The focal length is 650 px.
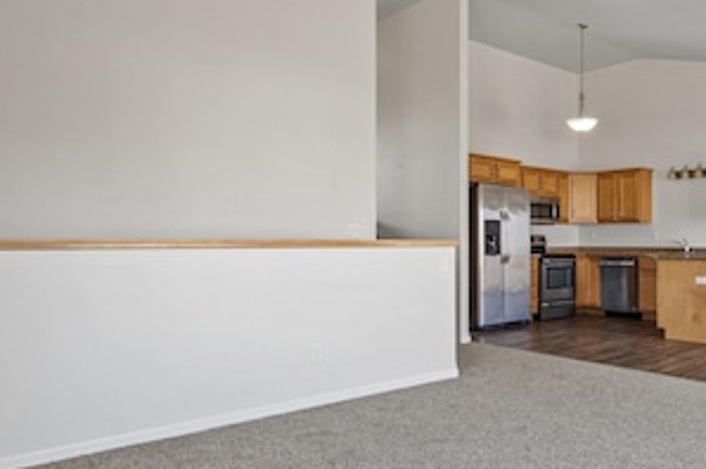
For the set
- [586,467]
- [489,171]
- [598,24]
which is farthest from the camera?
[489,171]

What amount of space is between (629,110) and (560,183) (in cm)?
139

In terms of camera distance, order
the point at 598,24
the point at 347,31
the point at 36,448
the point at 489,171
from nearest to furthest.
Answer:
the point at 36,448, the point at 347,31, the point at 598,24, the point at 489,171

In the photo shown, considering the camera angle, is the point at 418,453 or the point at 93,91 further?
the point at 93,91

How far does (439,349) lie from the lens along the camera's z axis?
467 cm

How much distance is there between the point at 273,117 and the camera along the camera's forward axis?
5002 millimetres

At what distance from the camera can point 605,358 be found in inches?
204

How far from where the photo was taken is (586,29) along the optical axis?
22.2 feet

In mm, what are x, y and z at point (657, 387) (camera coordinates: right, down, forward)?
(2094, 1054, 4096)

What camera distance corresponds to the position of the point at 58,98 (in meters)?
4.30

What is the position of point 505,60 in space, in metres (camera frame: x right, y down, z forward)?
(2.07, -2.31, 8.38)

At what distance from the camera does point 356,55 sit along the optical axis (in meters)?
5.38

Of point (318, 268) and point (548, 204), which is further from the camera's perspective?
point (548, 204)

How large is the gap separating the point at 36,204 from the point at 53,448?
58.3 inches

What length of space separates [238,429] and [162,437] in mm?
366

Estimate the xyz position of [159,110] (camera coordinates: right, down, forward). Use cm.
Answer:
(-117, -80, 461)

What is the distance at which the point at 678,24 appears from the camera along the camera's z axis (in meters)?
5.65

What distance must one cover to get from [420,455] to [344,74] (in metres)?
3.24

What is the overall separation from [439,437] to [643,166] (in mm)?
6257

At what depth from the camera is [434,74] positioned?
655 cm

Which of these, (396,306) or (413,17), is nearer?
(396,306)

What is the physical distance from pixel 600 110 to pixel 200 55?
6.17 m

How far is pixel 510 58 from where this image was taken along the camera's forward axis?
842 centimetres
